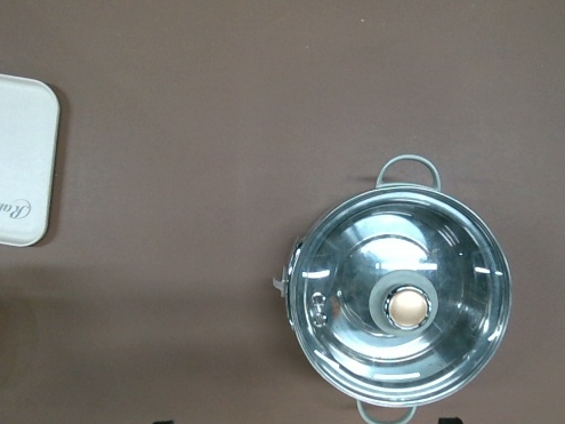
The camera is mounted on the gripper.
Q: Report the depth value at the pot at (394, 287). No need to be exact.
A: Close to 470 mm.
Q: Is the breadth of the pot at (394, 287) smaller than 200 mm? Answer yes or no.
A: no
